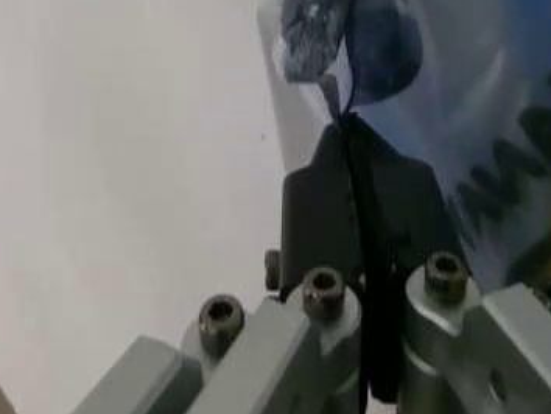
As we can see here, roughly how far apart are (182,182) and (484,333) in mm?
329

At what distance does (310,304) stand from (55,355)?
2.060 feet

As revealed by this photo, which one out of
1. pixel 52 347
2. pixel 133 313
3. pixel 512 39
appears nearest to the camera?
pixel 512 39

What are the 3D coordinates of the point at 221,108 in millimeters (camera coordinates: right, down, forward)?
(-37, -50, 341)

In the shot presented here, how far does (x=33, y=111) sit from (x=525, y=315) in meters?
0.493

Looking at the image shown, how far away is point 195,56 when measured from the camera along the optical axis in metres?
0.340

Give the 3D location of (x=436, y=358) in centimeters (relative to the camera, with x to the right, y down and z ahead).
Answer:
(2.9, 2.0, 9.2)

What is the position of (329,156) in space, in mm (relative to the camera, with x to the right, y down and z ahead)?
(13, -10, 126)

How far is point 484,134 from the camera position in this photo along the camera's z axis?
0.205m

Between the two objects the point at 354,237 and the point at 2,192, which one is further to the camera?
the point at 2,192

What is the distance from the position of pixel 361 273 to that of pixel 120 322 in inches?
18.11

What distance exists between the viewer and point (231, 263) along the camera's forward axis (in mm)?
388

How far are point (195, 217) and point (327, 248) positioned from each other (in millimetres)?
302

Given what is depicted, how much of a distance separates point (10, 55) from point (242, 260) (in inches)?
11.00

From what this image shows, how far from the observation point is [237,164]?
13.78 inches

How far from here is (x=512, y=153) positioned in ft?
0.662

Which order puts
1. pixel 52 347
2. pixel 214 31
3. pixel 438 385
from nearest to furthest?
1. pixel 438 385
2. pixel 214 31
3. pixel 52 347

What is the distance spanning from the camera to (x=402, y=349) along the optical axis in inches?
3.85

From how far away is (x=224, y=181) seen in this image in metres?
0.363

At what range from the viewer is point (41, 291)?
0.601 metres

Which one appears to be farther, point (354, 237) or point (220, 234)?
point (220, 234)

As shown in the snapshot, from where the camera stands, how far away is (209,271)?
40.7 cm

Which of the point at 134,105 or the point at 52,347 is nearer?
the point at 134,105
